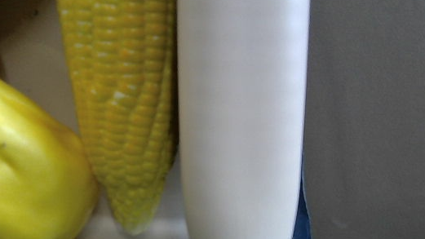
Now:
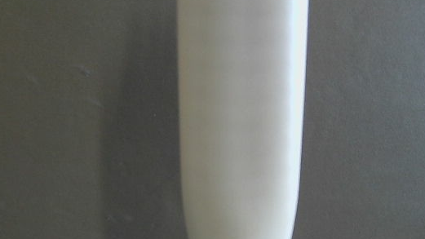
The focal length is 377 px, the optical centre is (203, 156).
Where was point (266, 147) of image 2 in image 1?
moved
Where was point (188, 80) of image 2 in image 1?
moved
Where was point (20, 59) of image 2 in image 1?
out of view
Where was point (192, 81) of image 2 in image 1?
moved
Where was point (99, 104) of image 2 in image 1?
out of view
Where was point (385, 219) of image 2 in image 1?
out of view
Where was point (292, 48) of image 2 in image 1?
moved
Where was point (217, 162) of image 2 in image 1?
moved
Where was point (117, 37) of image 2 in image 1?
out of view
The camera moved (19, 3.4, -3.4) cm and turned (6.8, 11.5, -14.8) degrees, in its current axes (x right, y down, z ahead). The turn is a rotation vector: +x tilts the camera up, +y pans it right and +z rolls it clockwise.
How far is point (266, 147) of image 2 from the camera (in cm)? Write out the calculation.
Match in image 1: it moved, so can't triangulate
Estimated depth: about 11.2 cm
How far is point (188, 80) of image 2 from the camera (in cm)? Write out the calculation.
Match in image 1: it moved, so can't triangulate
Estimated depth: about 11.5 cm
